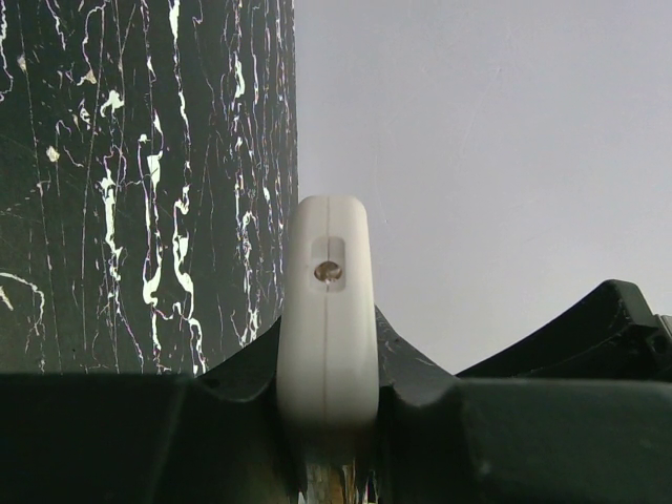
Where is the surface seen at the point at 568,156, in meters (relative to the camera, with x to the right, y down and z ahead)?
(0.388, -0.166, 0.682)

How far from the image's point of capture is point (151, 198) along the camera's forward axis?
0.26 meters

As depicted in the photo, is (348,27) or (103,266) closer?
(103,266)

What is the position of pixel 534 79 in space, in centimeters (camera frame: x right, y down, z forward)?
(32.5, -29.1, 66.8)

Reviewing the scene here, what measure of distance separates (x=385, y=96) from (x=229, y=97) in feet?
1.28

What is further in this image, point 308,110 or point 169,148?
point 308,110

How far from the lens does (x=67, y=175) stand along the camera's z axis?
7.36 inches

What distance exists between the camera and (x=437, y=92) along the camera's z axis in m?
0.69

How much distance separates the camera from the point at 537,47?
660 millimetres

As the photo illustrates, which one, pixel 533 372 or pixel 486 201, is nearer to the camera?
pixel 533 372

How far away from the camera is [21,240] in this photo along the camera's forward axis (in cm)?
16.3

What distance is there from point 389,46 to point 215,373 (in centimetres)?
71.8

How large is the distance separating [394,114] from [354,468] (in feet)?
2.27

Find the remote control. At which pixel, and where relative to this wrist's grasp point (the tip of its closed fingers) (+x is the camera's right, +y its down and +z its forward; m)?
[328,305], offset (0.000, -0.011, -0.078)

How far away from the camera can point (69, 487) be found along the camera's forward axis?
0.097 ft

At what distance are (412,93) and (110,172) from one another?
0.58 meters

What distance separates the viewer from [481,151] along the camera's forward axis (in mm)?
696

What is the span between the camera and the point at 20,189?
0.16 meters
